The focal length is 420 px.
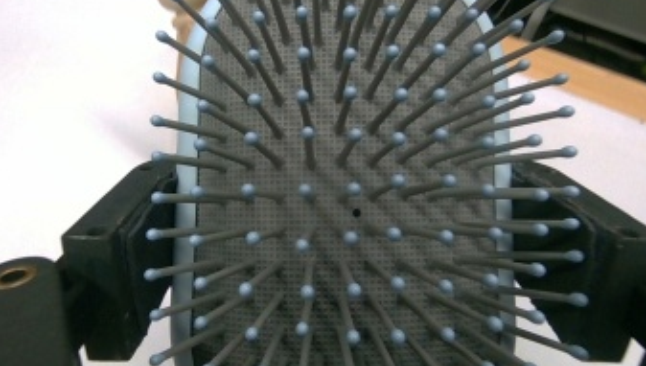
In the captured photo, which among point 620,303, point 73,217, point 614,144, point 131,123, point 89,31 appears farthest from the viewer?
point 89,31

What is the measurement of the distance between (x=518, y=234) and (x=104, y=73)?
29.5 centimetres

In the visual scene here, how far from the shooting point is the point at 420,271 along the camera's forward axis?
0.261 feet

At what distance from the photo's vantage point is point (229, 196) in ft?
0.256

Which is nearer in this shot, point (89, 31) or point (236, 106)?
point (236, 106)

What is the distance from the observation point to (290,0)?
3.37 inches

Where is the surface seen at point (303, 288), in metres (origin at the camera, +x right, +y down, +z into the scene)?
(-0.004, 0.019, 0.077)

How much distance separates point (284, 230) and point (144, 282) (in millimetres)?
27

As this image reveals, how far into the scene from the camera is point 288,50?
8.5 cm

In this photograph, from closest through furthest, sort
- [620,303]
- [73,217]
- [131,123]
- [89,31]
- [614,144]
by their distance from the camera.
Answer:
[620,303] < [73,217] < [131,123] < [614,144] < [89,31]

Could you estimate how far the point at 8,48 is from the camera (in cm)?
29.7

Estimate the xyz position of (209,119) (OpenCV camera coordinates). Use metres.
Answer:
(-0.023, -0.013, 0.084)

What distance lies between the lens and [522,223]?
0.075 m

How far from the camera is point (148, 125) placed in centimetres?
25.8

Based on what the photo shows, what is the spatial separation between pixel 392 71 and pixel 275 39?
2.5cm

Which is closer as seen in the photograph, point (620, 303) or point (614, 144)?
point (620, 303)

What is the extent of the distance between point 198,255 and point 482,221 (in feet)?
0.180

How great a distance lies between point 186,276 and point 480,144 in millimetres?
63

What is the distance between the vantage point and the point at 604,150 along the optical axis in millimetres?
281

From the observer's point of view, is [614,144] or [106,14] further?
[106,14]

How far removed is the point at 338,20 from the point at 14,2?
38.8 centimetres

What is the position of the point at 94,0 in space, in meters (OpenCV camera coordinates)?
(-0.202, -0.161, 0.353)

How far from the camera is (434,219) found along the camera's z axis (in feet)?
0.279
